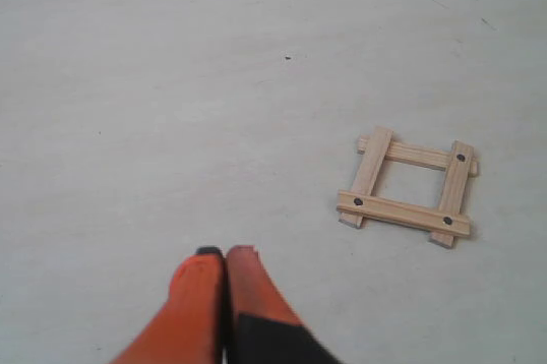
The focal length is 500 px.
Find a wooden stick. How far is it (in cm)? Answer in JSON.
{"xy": [418, 217], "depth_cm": 42.9}
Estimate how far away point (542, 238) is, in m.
0.434
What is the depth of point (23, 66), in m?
0.530
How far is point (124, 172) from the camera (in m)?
0.455
